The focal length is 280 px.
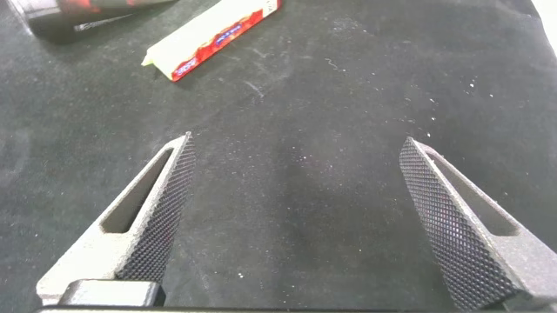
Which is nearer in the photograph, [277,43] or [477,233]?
[477,233]

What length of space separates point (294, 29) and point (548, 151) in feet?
0.753

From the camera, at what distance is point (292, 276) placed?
180mm

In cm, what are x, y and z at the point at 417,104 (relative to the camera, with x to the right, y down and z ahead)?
(11.6, -4.5, 23.2)

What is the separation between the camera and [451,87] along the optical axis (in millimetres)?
239

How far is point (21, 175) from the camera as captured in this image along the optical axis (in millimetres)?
203

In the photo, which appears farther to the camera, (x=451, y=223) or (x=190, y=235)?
(x=190, y=235)

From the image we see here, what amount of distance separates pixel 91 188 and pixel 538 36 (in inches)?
15.97

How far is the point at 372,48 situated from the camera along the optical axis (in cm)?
25.4

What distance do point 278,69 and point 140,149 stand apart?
13.0 cm

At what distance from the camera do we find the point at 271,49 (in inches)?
9.91

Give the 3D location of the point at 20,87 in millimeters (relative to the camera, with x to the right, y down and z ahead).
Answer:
(-213, -60, 232)

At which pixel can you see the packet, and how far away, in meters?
(218, 36), 0.241 meters

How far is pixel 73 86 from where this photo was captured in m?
0.233

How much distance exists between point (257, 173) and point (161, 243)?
0.384 feet

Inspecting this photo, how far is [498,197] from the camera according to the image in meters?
0.202

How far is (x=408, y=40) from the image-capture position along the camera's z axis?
0.848 ft

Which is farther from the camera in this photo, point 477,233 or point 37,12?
point 37,12
